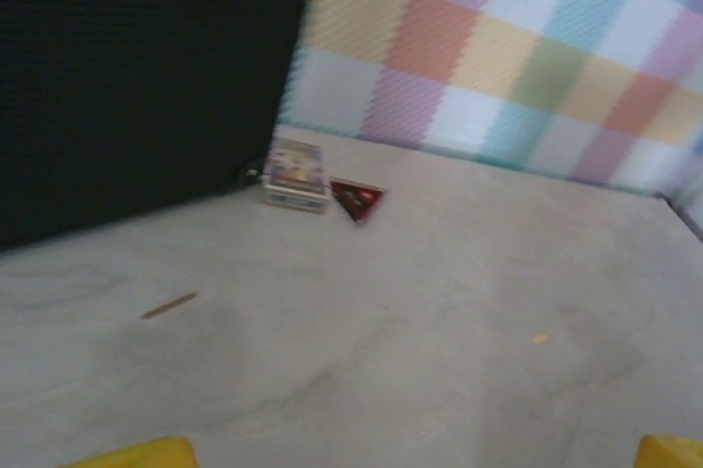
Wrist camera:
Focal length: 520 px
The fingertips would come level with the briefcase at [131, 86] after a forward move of 24.4 cm.
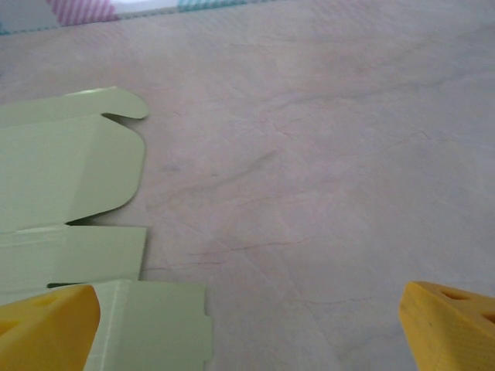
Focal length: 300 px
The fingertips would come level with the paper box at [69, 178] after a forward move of 13.8 cm.
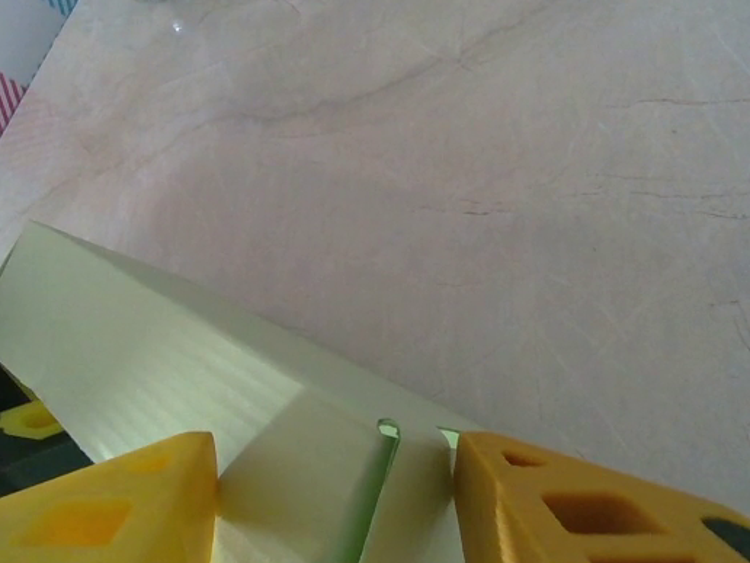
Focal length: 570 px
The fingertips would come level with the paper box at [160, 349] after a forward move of 3.3 cm.
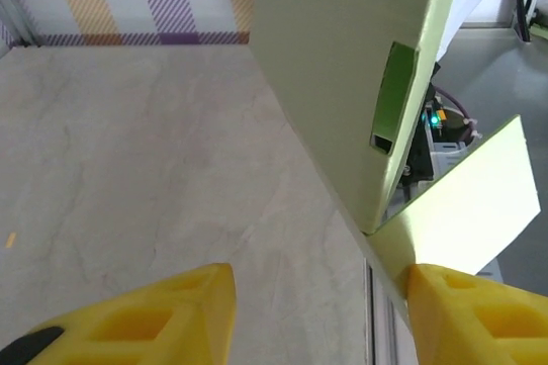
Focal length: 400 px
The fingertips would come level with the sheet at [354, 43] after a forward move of 3.7 cm.
